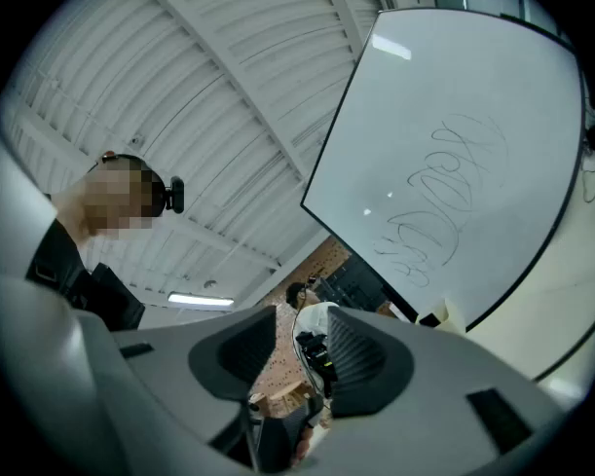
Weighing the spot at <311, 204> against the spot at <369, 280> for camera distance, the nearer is the spot at <311, 204>.
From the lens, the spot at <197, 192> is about 1.48 metres away.
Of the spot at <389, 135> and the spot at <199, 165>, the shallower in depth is the spot at <389, 135>.
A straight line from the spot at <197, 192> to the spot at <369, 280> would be 2.32 metres long.
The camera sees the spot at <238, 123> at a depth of 1.24 metres.
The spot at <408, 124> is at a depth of 0.33 metres.
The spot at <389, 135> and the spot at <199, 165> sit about 1.71 metres from each other.
